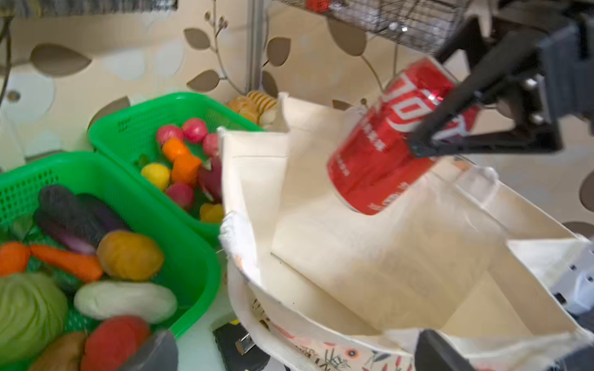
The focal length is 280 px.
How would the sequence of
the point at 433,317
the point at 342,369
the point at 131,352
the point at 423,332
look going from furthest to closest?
the point at 433,317
the point at 131,352
the point at 342,369
the point at 423,332

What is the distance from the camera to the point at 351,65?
2.312ft

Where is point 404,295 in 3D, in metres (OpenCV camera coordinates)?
(0.155, 0.148, 0.392)

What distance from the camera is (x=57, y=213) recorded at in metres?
0.413

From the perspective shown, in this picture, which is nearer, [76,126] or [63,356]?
[63,356]

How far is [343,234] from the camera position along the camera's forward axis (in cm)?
43.0

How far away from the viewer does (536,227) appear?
0.249m

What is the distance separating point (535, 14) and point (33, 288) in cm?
51.4

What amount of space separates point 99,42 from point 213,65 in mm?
283

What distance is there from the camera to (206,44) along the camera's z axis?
0.688m

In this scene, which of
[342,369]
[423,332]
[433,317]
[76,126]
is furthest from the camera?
[76,126]

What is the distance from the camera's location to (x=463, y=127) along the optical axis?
0.582ft

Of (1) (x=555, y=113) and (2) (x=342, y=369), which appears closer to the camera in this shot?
(1) (x=555, y=113)

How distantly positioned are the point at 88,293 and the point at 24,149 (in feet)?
0.941

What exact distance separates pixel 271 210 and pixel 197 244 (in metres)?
0.119

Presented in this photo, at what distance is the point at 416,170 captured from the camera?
19.9cm

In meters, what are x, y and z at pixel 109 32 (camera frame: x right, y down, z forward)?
(-0.337, -0.257, 0.498)

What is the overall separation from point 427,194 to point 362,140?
17.0 centimetres

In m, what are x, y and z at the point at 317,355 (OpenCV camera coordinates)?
(0.016, 0.123, 0.212)

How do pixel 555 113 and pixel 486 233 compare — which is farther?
pixel 486 233

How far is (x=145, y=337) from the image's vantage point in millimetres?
330

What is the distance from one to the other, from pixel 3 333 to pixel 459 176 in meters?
0.514

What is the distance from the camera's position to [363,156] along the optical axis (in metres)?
0.207
